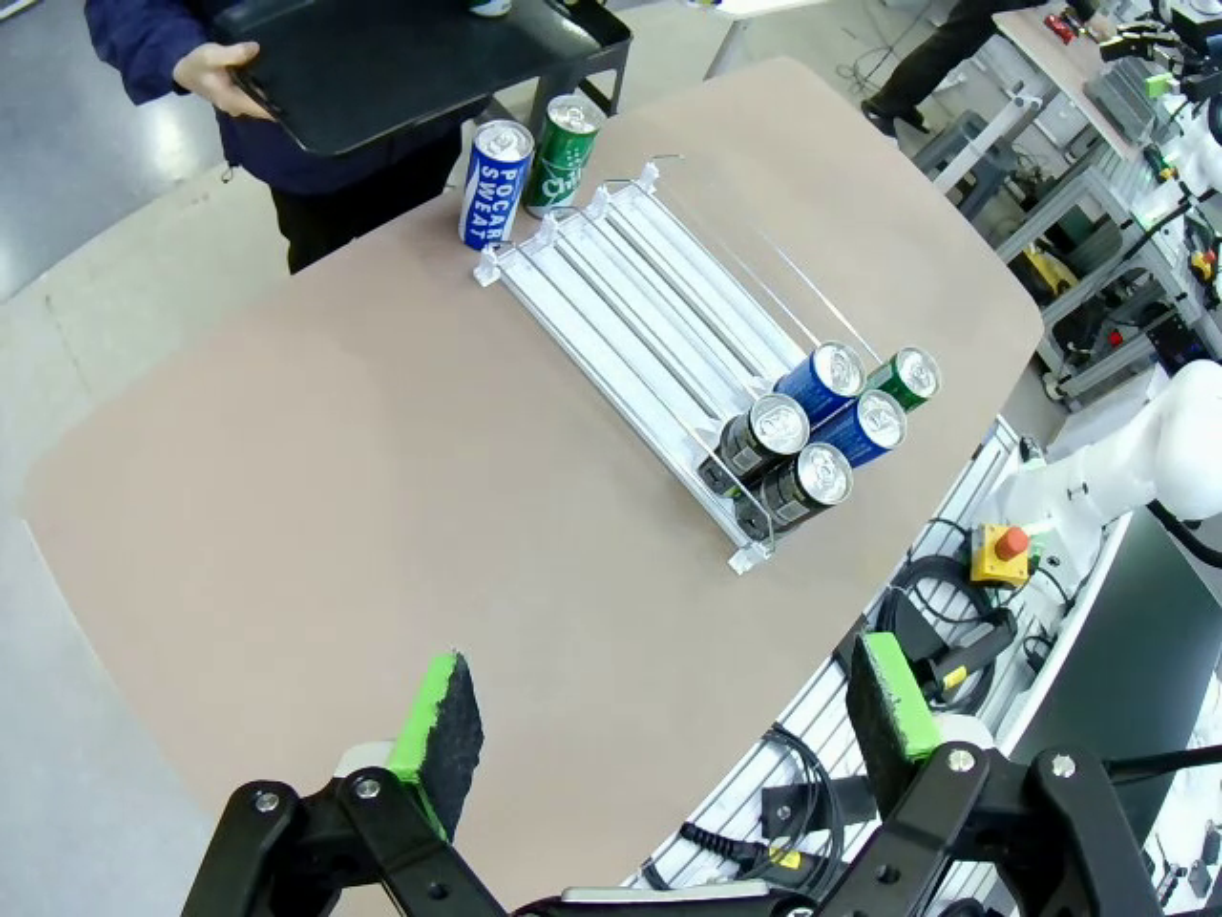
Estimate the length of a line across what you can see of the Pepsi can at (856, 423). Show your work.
Actual size ≈ 4.8 cm
Endpoints: (844, 407), (879, 453)
Apparent size = sqrt((879 - 844)^2 + (453 - 407)^2) = 58 px
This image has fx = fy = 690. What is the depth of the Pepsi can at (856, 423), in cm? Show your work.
Distance = focal length * actual size / apparent size = 690 * 4.8 / 58 = 57.1 cm
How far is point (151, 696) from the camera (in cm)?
43.8
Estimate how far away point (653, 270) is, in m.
0.699
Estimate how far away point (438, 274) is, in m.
0.631
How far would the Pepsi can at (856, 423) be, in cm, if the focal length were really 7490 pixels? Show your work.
Distance = focal length * actual size / apparent size = 7490 * 4.8 / 58 = 619.9 cm
